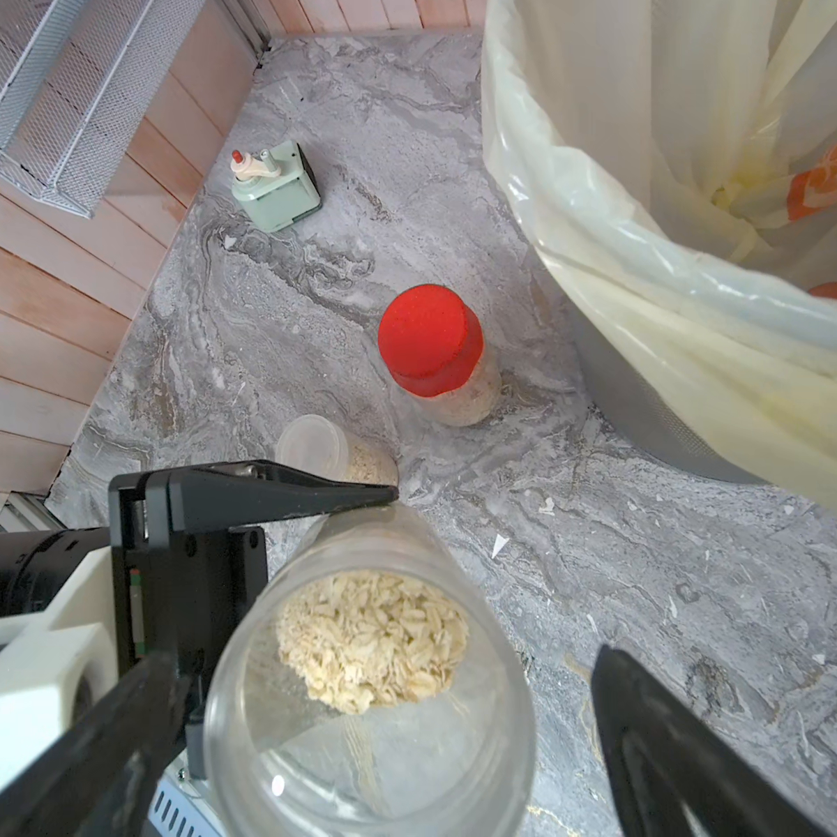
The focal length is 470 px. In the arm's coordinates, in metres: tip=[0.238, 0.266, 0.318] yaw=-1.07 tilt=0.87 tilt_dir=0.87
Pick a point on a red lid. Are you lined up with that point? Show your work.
Red lid: pixel (428, 323)
Where the gripper would land if lowered vertically: (550, 612)
Error right in the picture ≈ -0.048 m
Error up in the picture ≈ 0.173 m
Picture right, in the arm's axes = (cos(yaw), sin(yaw)) = (cos(-1.07), sin(-1.07)) = (0.480, -0.877)
Picture up, in the arm's axes = (-sin(yaw), cos(yaw)) = (0.877, 0.480)
Move = error right × picture right + error up × picture up = -0.048 × (0.480, -0.877) + 0.173 × (0.877, 0.480) = (0.129, 0.125) m
Goal = tip + move = (0.238, 0.266) + (0.129, 0.125) = (0.367, 0.391) m
Distance to move = √(0.129² + 0.125²) = 0.180 m
Lined up (within 0.02 m)? 0.180 ≥ 0.02, so no
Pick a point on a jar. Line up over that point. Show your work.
Jar: pixel (317, 446)
Where the gripper would land if lowered vertically: (550, 612)
Error right in the picture ≈ -0.141 m
Error up in the picture ≈ 0.107 m
Picture right, in the arm's axes = (cos(yaw), sin(yaw)) = (cos(-1.07), sin(-1.07)) = (0.480, -0.877)
Picture up, in the arm's axes = (-sin(yaw), cos(yaw)) = (0.877, 0.480)
Move = error right × picture right + error up × picture up = -0.141 × (0.480, -0.877) + 0.107 × (0.877, 0.480) = (0.026, 0.175) m
Goal = tip + move = (0.238, 0.266) + (0.026, 0.175) = (0.264, 0.441) m
Distance to move = √(0.026² + 0.175²) = 0.177 m
Lined up already (within 0.02 m)? 0.177 ≥ 0.02, so no
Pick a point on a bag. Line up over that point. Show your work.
Bag: pixel (791, 181)
Where the gripper would land if lowered vertically: (550, 612)
Error right in the picture ≈ 0.186 m
Error up in the picture ≈ 0.257 m
Picture right, in the arm's axes = (cos(yaw), sin(yaw)) = (cos(-1.07), sin(-1.07)) = (0.480, -0.877)
Picture up, in the arm's axes = (-sin(yaw), cos(yaw)) = (0.877, 0.480)
Move = error right × picture right + error up × picture up = 0.186 × (0.480, -0.877) + 0.257 × (0.877, 0.480) = (0.315, -0.040) m
Goal = tip + move = (0.238, 0.266) + (0.315, -0.040) = (0.553, 0.226) m
Distance to move = √(0.315² + (-0.040)²) = 0.318 m
Lined up already (within 0.02 m)? 0.318 ≥ 0.02, so no
